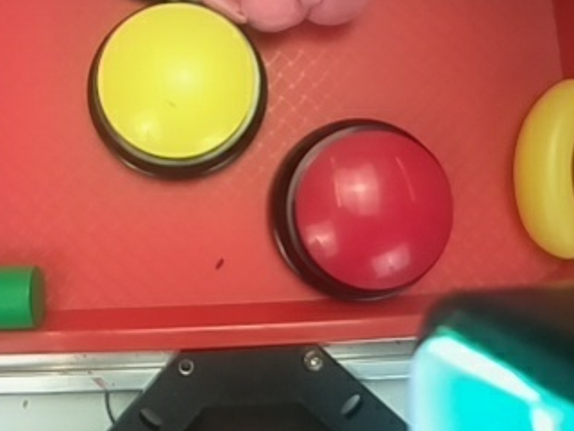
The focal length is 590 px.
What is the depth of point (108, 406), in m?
0.284
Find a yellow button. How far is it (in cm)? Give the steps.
Position in the image: (179, 72)
Edges: (95, 82), (260, 82)
Size in pixels = 260 − 95 = 165 px
Actual size ≈ 7.3 cm
Depth = focal length × actual size / size in pixels = 590 × 7.3 / 165 = 26.1 cm
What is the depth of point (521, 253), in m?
0.291
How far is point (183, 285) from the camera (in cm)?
28.8
